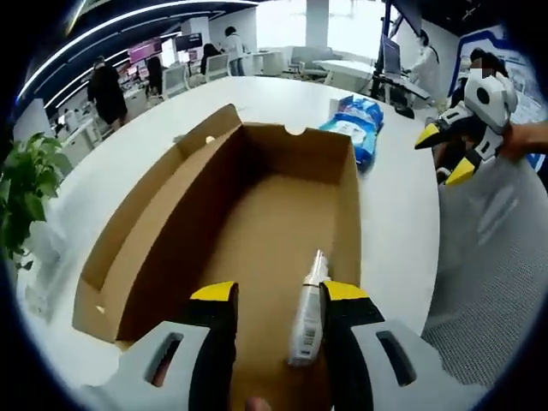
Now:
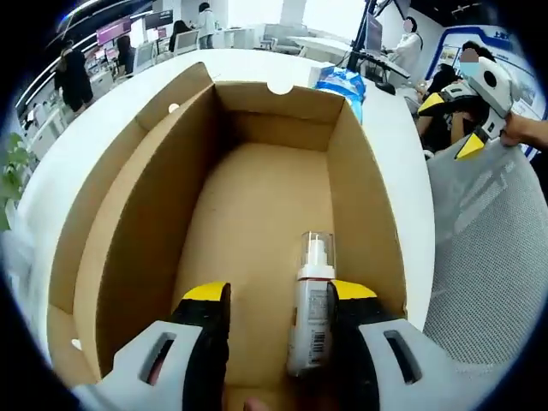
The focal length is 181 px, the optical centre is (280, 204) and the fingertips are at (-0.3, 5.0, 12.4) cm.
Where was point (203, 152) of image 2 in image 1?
[233, 181]
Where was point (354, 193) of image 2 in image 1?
[352, 222]
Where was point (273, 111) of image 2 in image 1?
[291, 148]
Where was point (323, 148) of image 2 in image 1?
[335, 180]
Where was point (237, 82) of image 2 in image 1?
[260, 123]
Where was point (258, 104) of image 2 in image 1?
[277, 141]
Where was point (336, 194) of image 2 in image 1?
[342, 222]
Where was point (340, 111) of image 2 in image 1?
[346, 150]
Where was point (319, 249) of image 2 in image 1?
[322, 263]
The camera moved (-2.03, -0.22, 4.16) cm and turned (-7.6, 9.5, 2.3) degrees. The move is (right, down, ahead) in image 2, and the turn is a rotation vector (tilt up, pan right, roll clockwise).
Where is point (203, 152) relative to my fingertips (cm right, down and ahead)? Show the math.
Match in image 1: (233, 181)
Lens distortion: small
Corrected for the turn = (233, 181) rotated by (7.6, -9.5, -2.3) degrees = (196, 157)
Shift in x = 196 - 203 = -7 px, too small to triangulate
Depth: about 18.1 cm
Right of the camera: about -8.5 cm
Down from the camera: about -5.6 cm
Offset = (right, down, depth) - fingertips = (-8.5, -5.6, 18.1) - (-0.3, 5.0, 12.4) = (-8.2, -10.6, 5.7) cm
Would the fingertips close on that exact spot? no
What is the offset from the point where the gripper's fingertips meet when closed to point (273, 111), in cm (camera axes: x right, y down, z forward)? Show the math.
Match in image 1: (291, 148)
Lens distortion: small
Corrected for the turn = (291, 148) rotated by (7.6, -9.5, -2.3) degrees = (258, 120)
Shift in x = 258 - 273 = -15 px
Pixels from centre = 258 - 280 = -22 px
Depth = (focal length * move right - pixels from centre * move ahead) / shift = (181 * (-2.03) - (-22) * 4.16) / (-15) = (-367.43 - (-91.52)) / (-15) = -275.91 / (-15) = 18.4 cm
Right of the camera: about -0.8 cm
Down from the camera: about -10.3 cm
Offset = (right, down, depth) - fingertips = (-0.8, -10.3, 18.4) - (-0.3, 5.0, 12.4) = (-0.5, -15.3, 6.0) cm
Would the fingertips close on that exact spot? no
